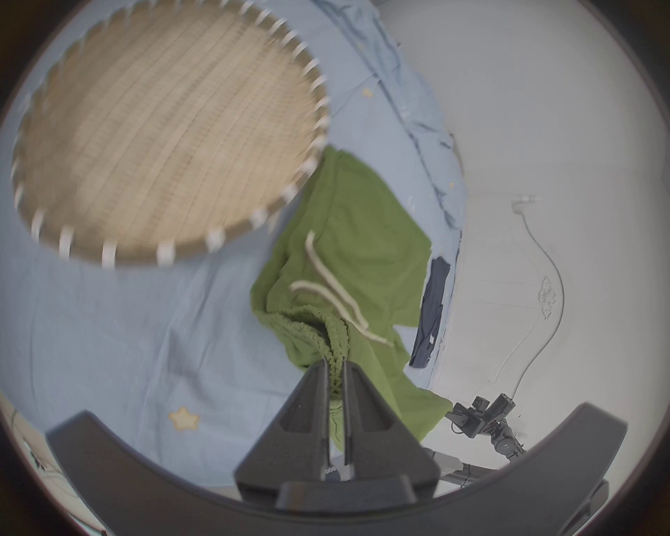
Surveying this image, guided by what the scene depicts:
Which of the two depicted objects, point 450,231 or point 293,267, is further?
point 450,231

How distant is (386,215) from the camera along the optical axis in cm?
33.3

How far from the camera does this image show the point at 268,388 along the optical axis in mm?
198

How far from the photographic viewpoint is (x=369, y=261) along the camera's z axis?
0.272m

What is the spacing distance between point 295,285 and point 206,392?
0.157 meters

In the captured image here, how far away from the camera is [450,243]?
2.758 feet

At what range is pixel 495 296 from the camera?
0.781 m

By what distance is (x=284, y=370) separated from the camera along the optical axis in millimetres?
215

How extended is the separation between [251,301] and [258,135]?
0.174 metres

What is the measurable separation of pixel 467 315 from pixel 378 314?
0.869m

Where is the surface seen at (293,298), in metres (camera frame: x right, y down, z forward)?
(-0.044, 0.033, 0.191)

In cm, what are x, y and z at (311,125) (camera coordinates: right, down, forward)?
(-2.2, -13.4, 14.1)

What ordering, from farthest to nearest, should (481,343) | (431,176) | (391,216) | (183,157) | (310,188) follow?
(481,343)
(431,176)
(391,216)
(310,188)
(183,157)

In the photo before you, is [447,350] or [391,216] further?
[447,350]

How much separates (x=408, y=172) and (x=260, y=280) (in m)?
0.480

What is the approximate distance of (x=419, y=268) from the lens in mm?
479

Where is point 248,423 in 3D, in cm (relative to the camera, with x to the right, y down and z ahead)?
(-11.1, 20.2, 17.6)

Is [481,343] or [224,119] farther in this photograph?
[481,343]

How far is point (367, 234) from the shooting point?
10.35 inches

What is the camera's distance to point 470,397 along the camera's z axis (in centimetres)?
64.3

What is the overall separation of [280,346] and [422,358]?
0.589m

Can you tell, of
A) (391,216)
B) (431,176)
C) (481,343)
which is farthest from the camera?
(481,343)

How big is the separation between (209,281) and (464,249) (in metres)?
1.303
